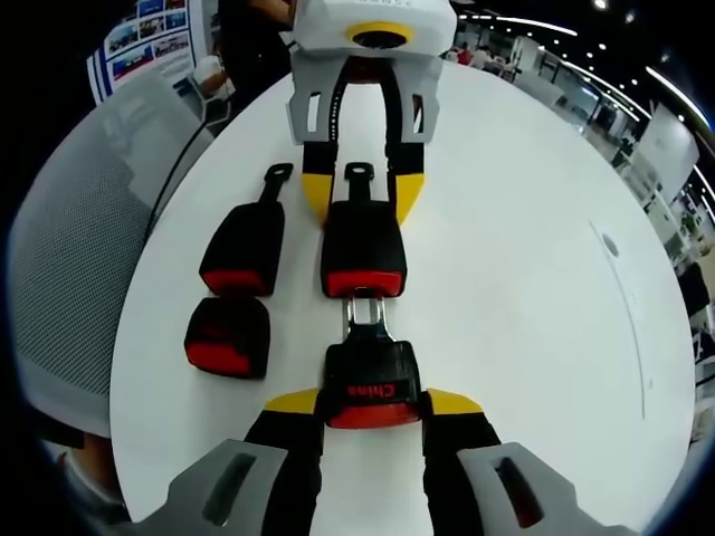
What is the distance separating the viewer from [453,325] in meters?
0.157

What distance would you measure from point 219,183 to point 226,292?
161 mm

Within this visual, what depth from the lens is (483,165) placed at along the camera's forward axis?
0.854 feet

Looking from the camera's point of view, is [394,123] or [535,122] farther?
[535,122]

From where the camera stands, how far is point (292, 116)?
0.124m

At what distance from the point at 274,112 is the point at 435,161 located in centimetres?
30.3

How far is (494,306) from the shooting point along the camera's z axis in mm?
165

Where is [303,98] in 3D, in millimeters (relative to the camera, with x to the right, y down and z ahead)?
(-40, -114, 117)

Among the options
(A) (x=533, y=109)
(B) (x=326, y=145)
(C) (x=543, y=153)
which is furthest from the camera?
(A) (x=533, y=109)

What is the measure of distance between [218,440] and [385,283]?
158 mm

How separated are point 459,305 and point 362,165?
16.2cm

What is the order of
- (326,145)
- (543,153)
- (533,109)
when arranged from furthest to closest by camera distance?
1. (533,109)
2. (543,153)
3. (326,145)

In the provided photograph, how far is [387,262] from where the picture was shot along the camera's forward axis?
0.466 ft

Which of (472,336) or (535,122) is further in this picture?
(535,122)

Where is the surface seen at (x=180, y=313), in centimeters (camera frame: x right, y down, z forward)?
(-14.9, 3.0, 14.8)

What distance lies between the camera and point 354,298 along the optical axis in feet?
0.496

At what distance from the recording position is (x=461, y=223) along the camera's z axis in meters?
0.205

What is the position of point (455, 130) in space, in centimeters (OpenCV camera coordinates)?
(14.5, -23.4, 30.7)

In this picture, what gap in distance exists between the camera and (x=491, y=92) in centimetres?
52.1

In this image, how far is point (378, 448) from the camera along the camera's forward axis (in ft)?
0.380

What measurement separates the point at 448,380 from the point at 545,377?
0.092 metres

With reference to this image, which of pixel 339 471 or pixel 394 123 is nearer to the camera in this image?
pixel 339 471

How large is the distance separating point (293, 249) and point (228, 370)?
104mm
